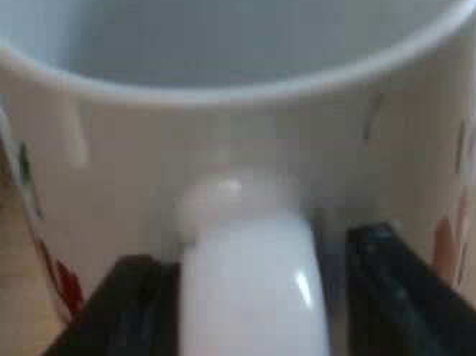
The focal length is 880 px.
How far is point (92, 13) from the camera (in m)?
0.17
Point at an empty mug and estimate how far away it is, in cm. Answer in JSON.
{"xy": [230, 22], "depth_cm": 18.3}
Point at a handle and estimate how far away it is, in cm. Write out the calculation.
Position in the image: (252, 323)
Endpoints: (180, 305), (324, 305)
Size in pixels = 324 - 180 = 144 px
Real size: about 1.5 cm
Distance from the camera = focal length * real size / size in pixels = 880 * 1.5 / 144 = 9.2 cm
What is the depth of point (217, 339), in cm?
8.9
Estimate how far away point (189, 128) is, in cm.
10.5
